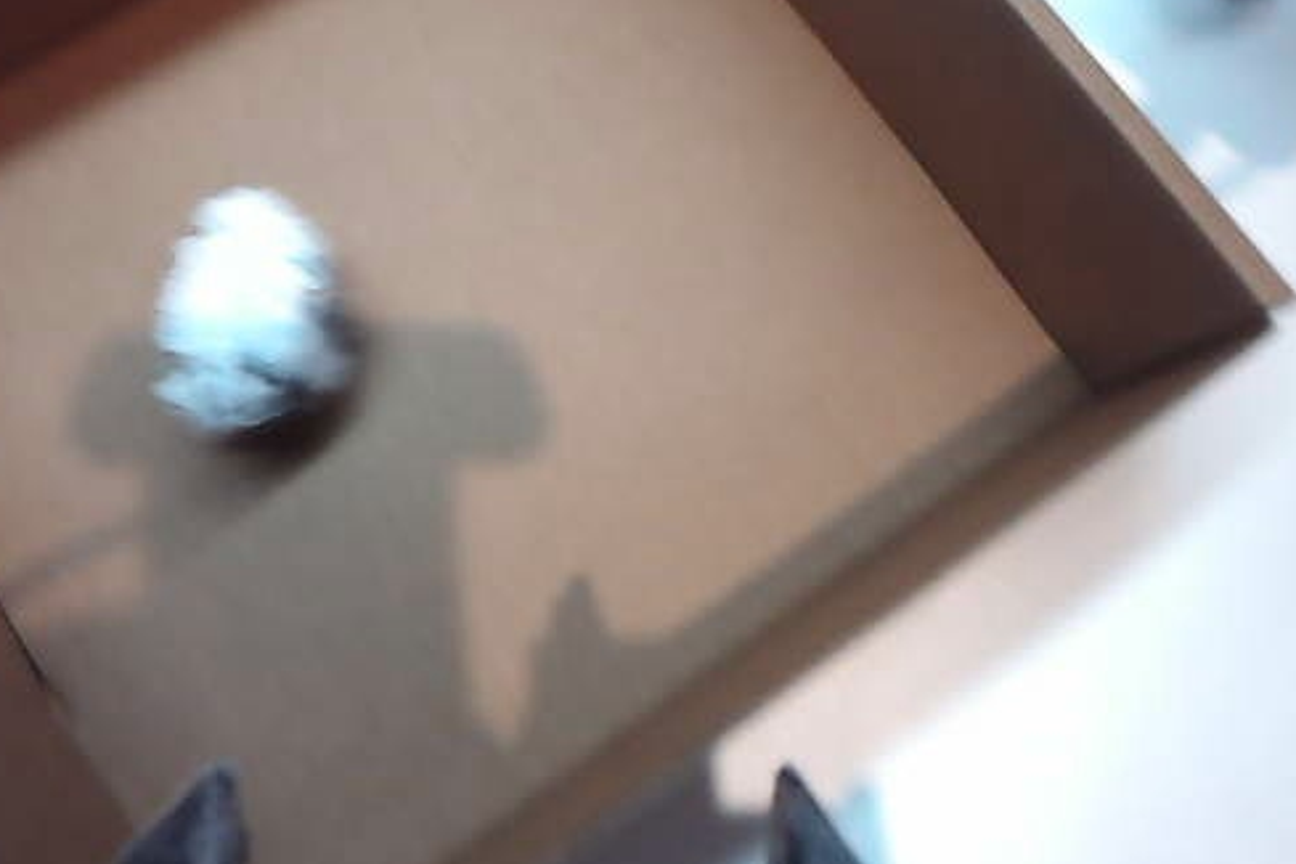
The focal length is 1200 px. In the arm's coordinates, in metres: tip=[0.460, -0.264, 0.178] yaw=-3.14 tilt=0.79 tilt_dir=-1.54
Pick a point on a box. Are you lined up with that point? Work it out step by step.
Box: at (743, 218)
Spot straight below the gripper: (585, 743)
Offset right in the image ≈ 0.028 m
Offset up in the image ≈ 0.102 m
Image right, in the arm's axes = (cos(yaw), sin(yaw)) = (cos(-3.14), sin(-3.14)) = (-1.000, -0.002)
Image up, in the arm's axes = (-sin(yaw), cos(yaw)) = (0.002, -1.000)
Move = offset right * image right + offset up * image up = 0.028 * (-1.000, -0.002) + 0.102 * (0.002, -1.000) = (-0.028, -0.102) m
Target = tip + move = (0.460, -0.264) + (-0.028, -0.102) = (0.432, -0.366) m
Distance to move = sqrt((-0.028)^2 + (-0.102)^2) = 0.106 m
Lined up (within 0.02 m)? 0.106 >= 0.02, so no
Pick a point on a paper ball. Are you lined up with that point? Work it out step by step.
Paper ball: at (247, 311)
Spot straight below the gripper: (585, 743)
Offset right in the image ≈ -0.062 m
Offset up in the image ≈ 0.072 m
Image right, in the arm's axes = (cos(yaw), sin(yaw)) = (cos(-3.14), sin(-3.14)) = (-1.000, -0.002)
Image up, in the arm's axes = (-sin(yaw), cos(yaw)) = (0.002, -1.000)
Move = offset right * image right + offset up * image up = -0.062 * (-1.000, -0.002) + 0.072 * (0.002, -1.000) = (0.062, -0.072) m
Target = tip + move = (0.460, -0.264) + (0.062, -0.072) = (0.522, -0.336) m
Distance to move = sqrt(0.062^2 + (-0.072)^2) = 0.095 m
Lined up (within 0.02 m)? 0.095 >= 0.02, so no
